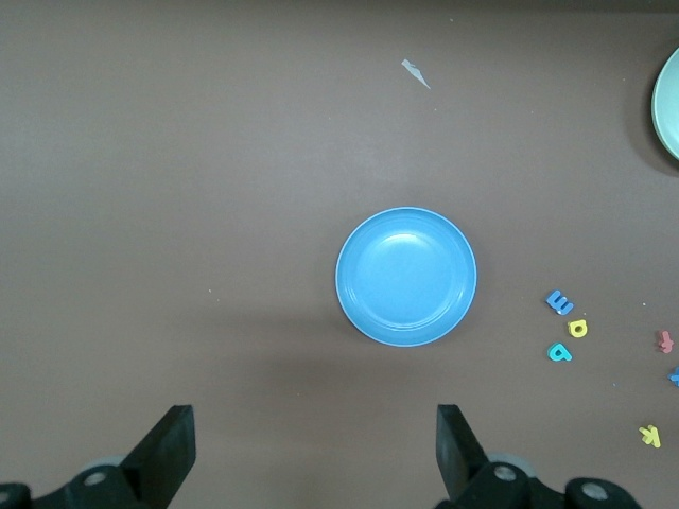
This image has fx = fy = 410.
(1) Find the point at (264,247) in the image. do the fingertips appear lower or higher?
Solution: lower
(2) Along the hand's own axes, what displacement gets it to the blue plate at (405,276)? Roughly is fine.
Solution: right: 4 inches / up: 0 inches / forward: 17 inches
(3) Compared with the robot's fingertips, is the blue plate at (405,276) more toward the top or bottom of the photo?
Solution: top
